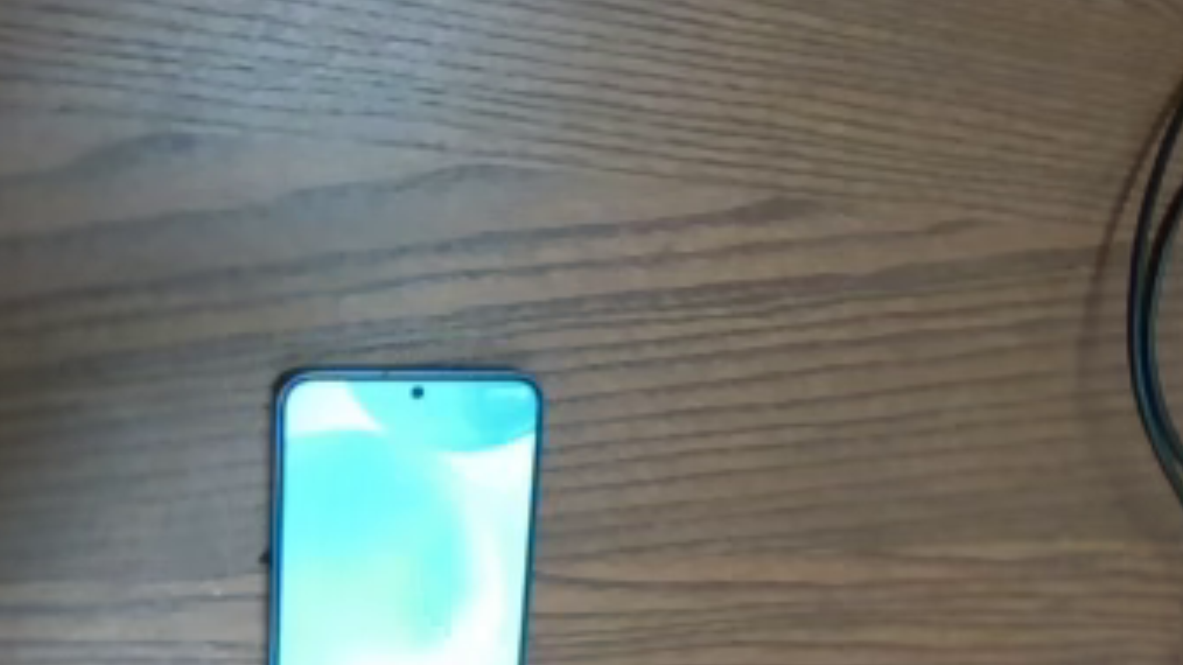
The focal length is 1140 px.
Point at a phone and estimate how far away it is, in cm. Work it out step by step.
Pixel: (404, 460)
Opposite edges: (272, 629), (524, 633)
Span in pixels = √((524 - 272)² + (633 - 629)²) = 252 px
True span ≈ 7.4 cm
Depth = focal length × true span / span in pixels = 1140 × 7.4 / 252 = 33.5 cm
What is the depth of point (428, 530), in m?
0.327
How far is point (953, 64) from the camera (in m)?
0.376
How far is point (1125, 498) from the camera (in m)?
0.459
